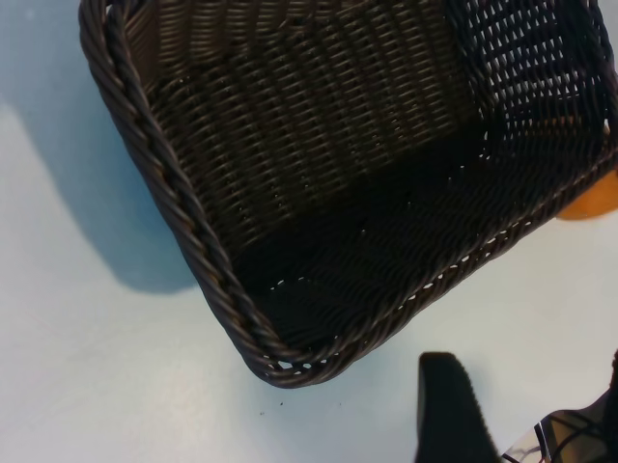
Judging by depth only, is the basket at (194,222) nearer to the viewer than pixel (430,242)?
yes
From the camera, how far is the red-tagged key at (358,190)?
I can't see the red-tagged key here.
